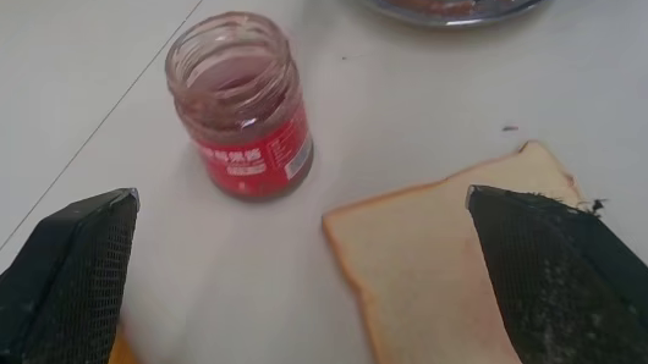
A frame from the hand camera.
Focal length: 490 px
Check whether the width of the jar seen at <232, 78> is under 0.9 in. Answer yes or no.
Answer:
No.
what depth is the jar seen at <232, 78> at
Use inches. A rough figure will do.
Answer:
About 8 in.
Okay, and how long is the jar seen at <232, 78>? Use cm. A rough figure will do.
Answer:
About 9 cm, I think.
